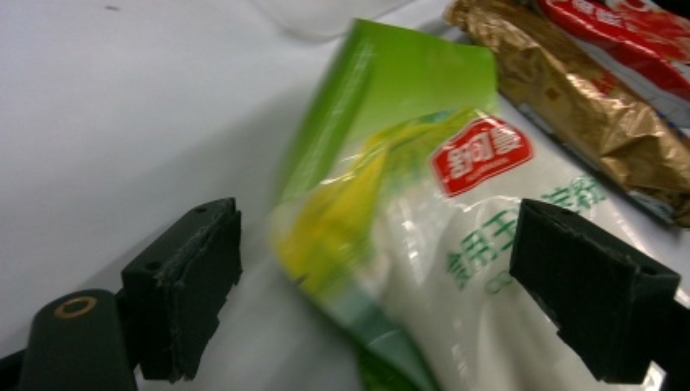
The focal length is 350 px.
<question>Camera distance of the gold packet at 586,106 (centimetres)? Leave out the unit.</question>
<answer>17.9</answer>
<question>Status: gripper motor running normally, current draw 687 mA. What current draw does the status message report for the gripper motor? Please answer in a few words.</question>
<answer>687 mA.</answer>
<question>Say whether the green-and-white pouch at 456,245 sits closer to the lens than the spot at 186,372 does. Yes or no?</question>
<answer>No</answer>
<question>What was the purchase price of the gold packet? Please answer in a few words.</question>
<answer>The photo cannot tell this.</answer>
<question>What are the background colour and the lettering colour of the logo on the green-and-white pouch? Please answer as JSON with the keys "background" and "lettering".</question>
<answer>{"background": "red", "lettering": "white"}</answer>
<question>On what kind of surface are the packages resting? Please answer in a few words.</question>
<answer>A plain white surface.</answer>
